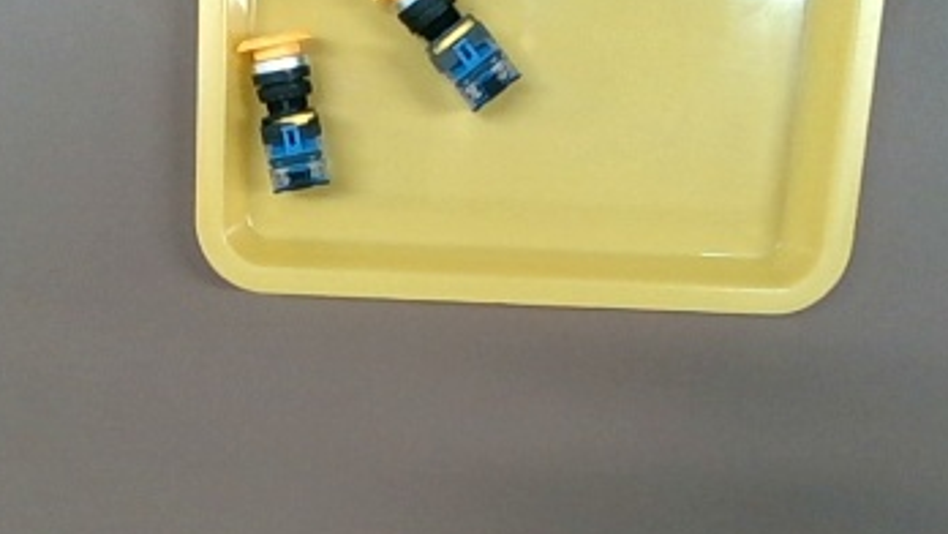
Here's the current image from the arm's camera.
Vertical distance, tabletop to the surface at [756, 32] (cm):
0.0
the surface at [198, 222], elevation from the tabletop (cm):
1.9
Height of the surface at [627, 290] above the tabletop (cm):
1.5
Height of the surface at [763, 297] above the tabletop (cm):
1.9
